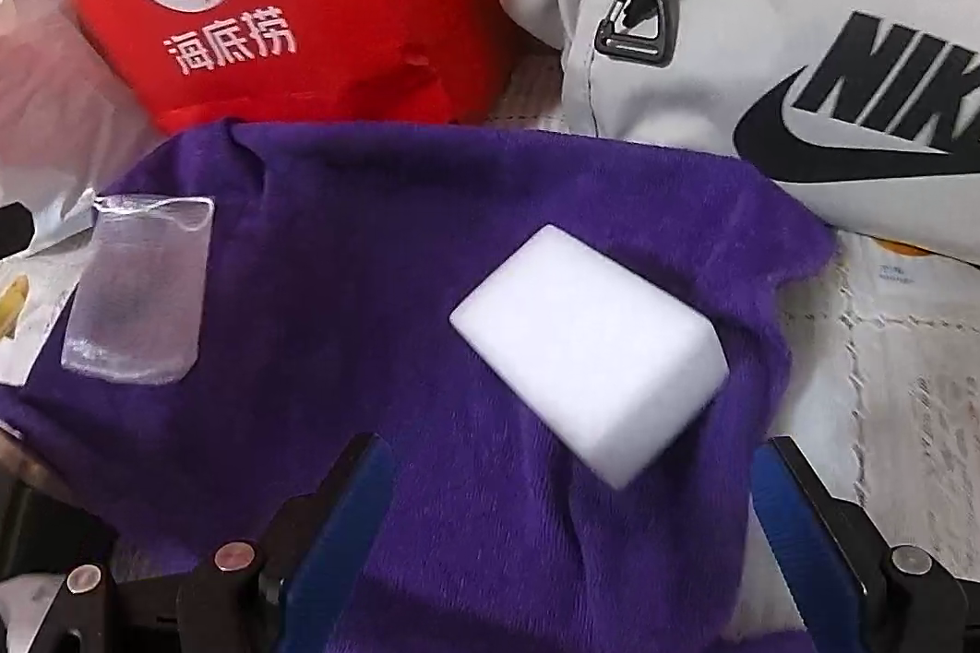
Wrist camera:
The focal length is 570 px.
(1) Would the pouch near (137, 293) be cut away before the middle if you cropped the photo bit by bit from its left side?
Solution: Yes.
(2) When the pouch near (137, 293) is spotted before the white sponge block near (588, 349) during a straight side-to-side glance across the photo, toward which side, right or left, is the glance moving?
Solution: Right.
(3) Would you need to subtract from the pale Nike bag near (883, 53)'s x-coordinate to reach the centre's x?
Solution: Yes.
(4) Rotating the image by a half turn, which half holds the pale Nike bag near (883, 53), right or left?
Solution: Left.
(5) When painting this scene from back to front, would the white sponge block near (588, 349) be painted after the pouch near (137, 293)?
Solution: Yes.
